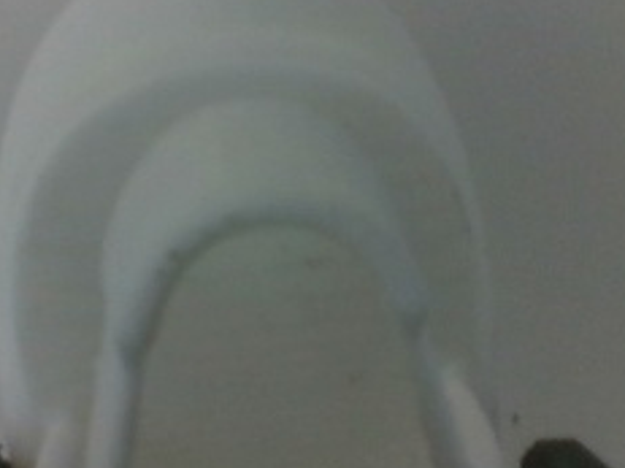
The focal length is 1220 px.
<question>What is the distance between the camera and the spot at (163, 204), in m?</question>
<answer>0.132 m</answer>
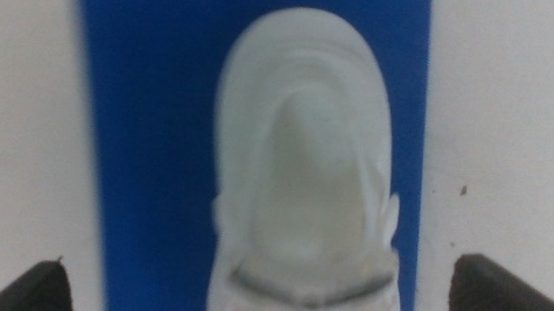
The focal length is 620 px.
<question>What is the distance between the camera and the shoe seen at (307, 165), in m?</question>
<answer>0.167 m</answer>
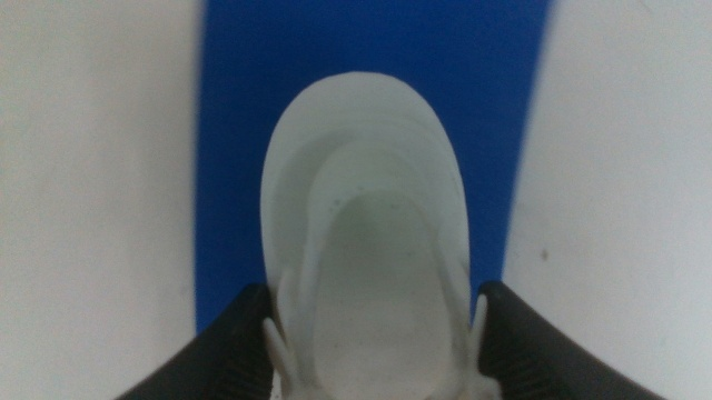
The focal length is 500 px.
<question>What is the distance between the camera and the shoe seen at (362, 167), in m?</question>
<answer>0.138 m</answer>
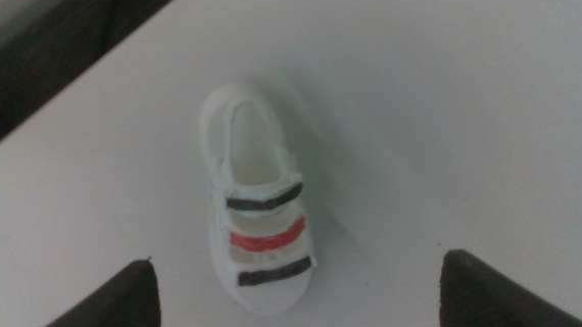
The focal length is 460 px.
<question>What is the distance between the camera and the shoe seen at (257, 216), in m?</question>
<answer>0.255 m</answer>
